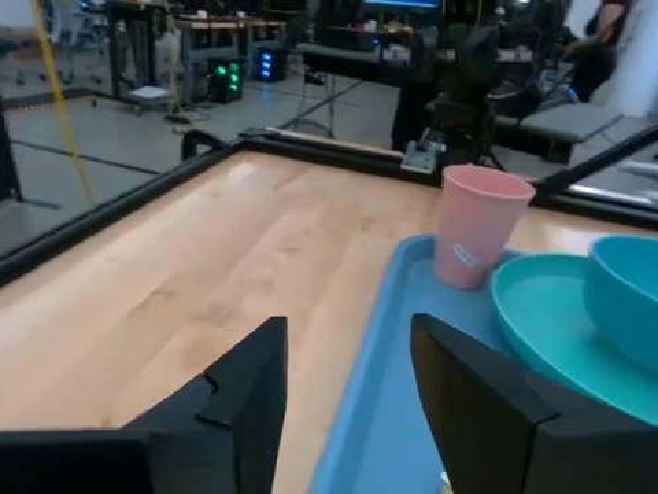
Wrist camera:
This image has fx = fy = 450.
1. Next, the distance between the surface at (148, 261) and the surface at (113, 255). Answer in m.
0.035
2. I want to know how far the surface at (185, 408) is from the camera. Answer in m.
0.062
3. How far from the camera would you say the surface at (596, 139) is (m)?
1.211
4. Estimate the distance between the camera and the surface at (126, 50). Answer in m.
3.933
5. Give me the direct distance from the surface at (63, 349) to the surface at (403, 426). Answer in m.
0.242
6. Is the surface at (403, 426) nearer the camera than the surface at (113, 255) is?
Yes.
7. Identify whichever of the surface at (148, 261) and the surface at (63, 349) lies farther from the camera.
surface at (148, 261)
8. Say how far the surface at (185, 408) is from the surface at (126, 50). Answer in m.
4.649
